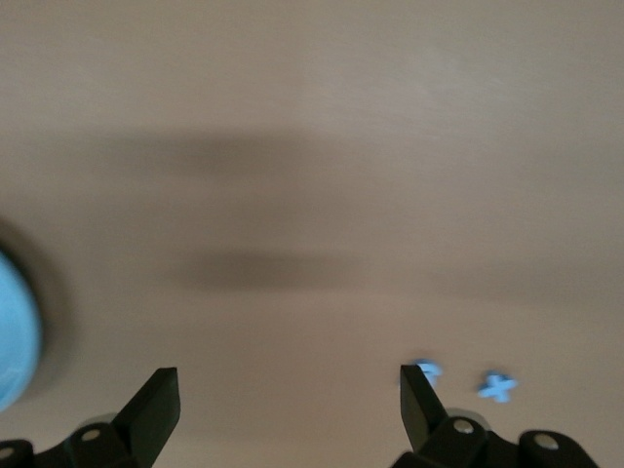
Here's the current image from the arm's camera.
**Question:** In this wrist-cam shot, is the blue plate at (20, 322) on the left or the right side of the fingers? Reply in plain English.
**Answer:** In this image, the blue plate at (20, 322) sits on the gripper's left.

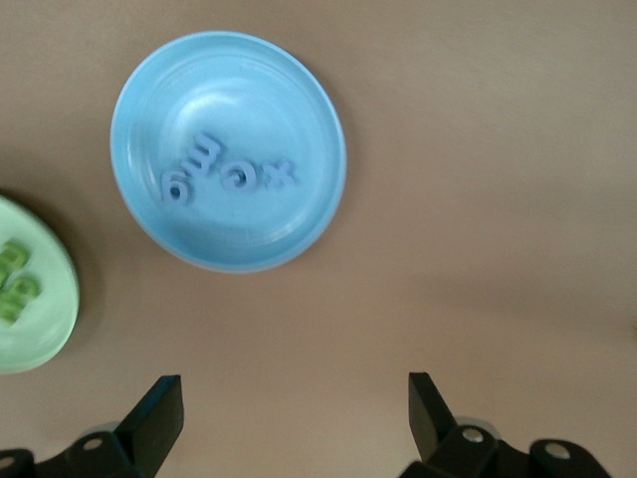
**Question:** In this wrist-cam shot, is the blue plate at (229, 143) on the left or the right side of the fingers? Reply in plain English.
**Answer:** In this image, the blue plate at (229, 143) sits on the gripper's left.

